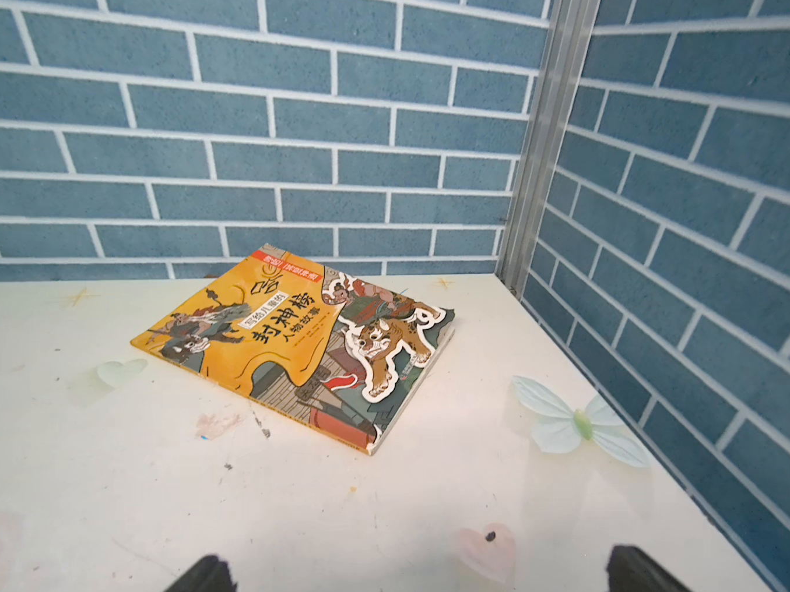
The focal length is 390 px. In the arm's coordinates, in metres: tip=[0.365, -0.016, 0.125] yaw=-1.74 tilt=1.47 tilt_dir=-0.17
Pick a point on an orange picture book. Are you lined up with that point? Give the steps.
Orange picture book: pixel (293, 333)
Where the gripper would land if lowered straight down: below the picture
Gap right in the picture ≈ -0.100 m
Gap up in the picture ≈ 0.248 m
Picture right, in the arm's axes = (cos(yaw), sin(yaw)) = (cos(-1.74), sin(-1.74)) = (-0.168, -0.986)
Picture up, in the arm's axes = (-sin(yaw), cos(yaw)) = (0.986, -0.168)
Move = gap right * picture right + gap up * picture up = -0.100 * (-0.168, -0.986) + 0.248 * (0.986, -0.168) = (0.261, 0.057) m
Goal = tip + move = (0.365, -0.016) + (0.261, 0.057) = (0.626, 0.041) m
Distance to move = sqrt(0.261^2 + 0.057^2) = 0.267 m
Lined up (within 0.02 m)? 0.267 >= 0.02, so no
